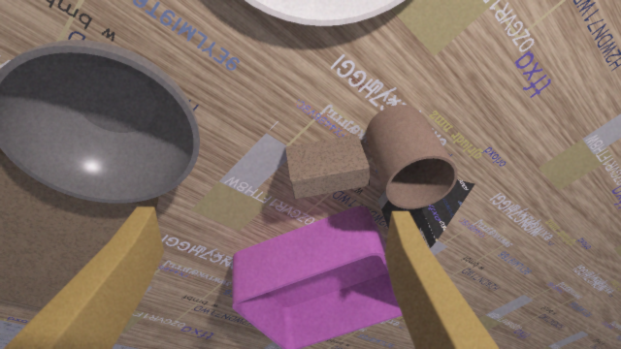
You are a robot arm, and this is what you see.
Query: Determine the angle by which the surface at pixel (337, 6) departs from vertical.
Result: 58°.
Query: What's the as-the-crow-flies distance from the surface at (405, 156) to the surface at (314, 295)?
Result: 26.8 cm.
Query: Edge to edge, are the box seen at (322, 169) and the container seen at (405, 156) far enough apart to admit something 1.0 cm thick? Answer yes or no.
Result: No.
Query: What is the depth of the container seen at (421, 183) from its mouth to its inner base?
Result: 5.8 cm.
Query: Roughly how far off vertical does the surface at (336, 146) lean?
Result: 0°.
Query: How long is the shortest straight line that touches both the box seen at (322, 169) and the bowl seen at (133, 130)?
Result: 6.8 cm.
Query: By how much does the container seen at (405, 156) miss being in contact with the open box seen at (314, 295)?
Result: 6.5 cm.
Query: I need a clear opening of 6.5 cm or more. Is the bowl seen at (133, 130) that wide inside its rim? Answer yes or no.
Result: Yes.
